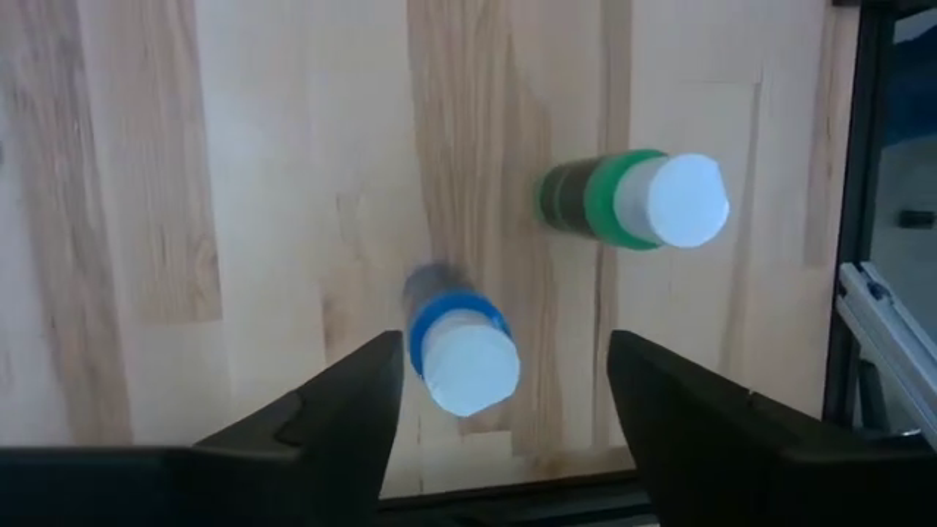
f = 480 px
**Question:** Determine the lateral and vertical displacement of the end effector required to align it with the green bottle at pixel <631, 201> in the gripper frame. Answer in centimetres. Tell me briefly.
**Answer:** Move the gripper 3.9 centimetres right and 2.5 centimetres up.

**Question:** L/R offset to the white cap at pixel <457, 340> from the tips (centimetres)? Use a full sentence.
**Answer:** The lateral shift required before the jaws line up with the white cap at pixel <457, 340> is 1.4 centimetres left.

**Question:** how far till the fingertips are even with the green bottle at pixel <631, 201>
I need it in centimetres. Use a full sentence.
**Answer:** Ignoring sideways offset, the green bottle at pixel <631, 201> is ahead of the fingertips along the approach axis by 4.7 centimetres.

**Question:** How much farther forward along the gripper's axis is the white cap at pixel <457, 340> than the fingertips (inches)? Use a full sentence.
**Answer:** Depth-wise, along the approach, the white cap at pixel <457, 340> lies in front of the fingers by 0.9 inches.

